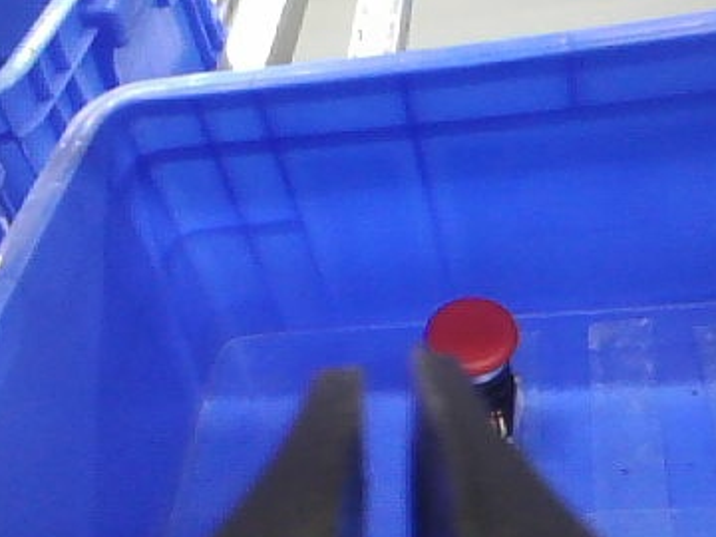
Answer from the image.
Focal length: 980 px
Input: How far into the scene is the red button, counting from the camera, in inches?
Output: 15.9 in.
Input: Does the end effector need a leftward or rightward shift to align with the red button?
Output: Right.
